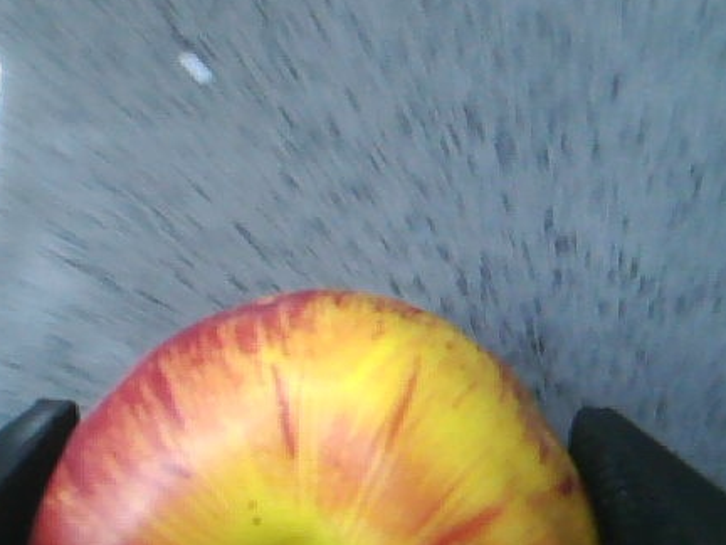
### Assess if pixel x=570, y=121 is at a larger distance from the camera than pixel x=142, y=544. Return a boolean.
true

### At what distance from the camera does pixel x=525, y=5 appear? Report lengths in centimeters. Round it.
19

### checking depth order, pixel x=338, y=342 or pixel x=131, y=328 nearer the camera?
pixel x=338, y=342

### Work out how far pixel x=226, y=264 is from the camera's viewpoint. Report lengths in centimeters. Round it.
18

